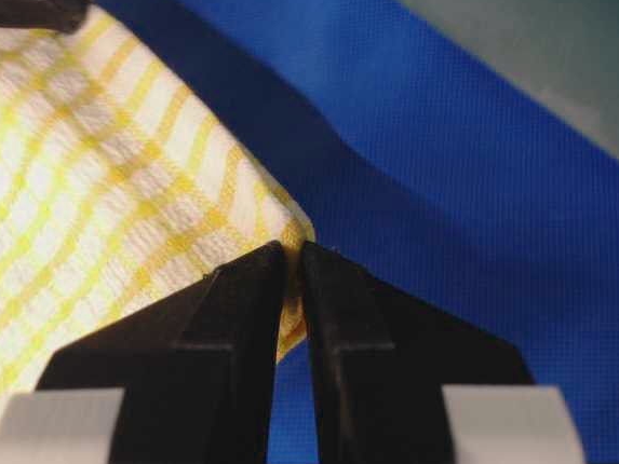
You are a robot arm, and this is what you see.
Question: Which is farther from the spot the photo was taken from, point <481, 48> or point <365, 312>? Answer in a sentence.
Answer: Point <481, 48> sits farther back.

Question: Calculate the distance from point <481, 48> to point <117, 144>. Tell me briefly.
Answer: 112 millimetres or so.

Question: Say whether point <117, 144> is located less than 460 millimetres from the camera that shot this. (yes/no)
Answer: yes

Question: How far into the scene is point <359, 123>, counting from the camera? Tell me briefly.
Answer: Depth: 212 millimetres.

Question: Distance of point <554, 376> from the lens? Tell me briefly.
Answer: 180 millimetres from the camera.

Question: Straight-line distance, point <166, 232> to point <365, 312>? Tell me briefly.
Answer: Best guess: 102 millimetres.

